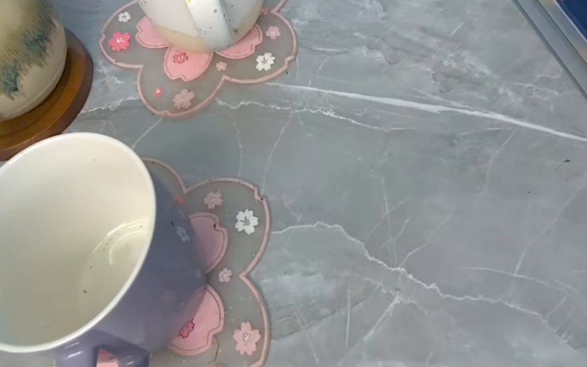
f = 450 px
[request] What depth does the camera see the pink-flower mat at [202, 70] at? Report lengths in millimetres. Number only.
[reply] 327
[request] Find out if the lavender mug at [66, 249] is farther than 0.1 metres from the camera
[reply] Yes
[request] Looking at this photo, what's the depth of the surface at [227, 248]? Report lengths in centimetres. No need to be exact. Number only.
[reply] 27
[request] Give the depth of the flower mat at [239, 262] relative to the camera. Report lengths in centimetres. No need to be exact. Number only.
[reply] 27
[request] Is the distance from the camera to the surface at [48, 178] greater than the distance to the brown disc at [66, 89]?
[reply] No
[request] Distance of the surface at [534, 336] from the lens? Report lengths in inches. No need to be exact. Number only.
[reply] 9
